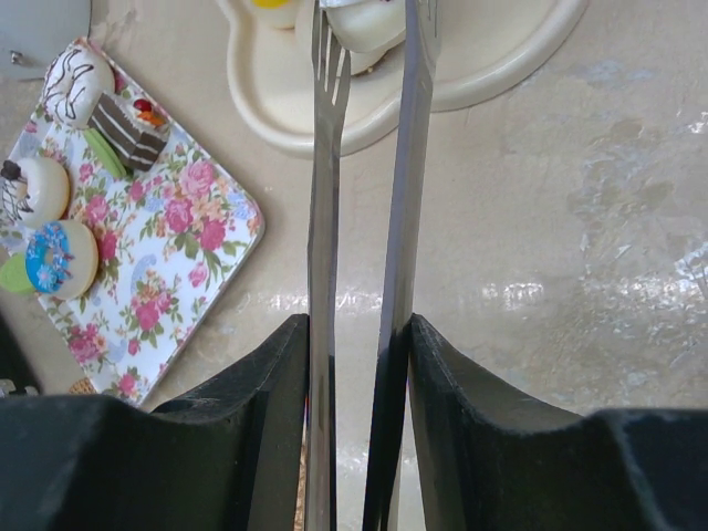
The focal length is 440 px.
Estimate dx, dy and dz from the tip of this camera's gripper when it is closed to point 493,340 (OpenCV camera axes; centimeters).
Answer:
(7.6, 2.1, 9.9)

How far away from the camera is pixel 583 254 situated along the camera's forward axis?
232 millimetres

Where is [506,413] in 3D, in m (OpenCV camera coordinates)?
(0.022, 0.022, 0.067)

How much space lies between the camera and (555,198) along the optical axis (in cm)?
24.0

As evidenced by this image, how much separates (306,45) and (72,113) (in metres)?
0.235

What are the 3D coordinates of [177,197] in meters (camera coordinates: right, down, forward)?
(-0.150, -0.060, 0.350)

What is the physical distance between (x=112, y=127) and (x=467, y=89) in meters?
0.282

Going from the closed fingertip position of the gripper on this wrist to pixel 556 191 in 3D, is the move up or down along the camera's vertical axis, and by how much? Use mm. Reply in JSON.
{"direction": "up", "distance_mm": 62}

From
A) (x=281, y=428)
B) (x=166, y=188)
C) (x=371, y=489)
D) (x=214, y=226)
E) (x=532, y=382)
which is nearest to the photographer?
(x=281, y=428)

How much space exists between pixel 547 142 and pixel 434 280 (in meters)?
0.101

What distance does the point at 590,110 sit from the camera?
23.6cm

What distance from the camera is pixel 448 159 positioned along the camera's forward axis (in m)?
0.266

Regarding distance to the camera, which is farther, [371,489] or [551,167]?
[551,167]

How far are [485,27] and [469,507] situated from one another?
0.858ft

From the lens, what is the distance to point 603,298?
227 mm

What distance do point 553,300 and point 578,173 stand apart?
0.232 feet

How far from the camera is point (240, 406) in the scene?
0.229 feet

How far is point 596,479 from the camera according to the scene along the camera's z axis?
0.118 feet

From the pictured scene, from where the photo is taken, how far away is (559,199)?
0.785 ft

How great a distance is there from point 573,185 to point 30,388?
477 mm

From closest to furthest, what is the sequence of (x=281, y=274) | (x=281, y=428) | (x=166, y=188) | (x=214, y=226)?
(x=281, y=428)
(x=281, y=274)
(x=214, y=226)
(x=166, y=188)

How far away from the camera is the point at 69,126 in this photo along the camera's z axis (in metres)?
0.386

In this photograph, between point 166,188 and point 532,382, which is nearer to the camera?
point 532,382

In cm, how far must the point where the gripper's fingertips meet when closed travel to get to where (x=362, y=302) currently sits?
13.3

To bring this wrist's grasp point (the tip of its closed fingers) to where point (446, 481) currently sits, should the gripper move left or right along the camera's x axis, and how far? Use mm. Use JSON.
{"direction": "right", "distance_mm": 17}

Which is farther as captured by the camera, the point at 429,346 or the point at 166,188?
the point at 166,188

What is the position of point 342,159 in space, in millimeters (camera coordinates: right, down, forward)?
(-14, -76, 295)
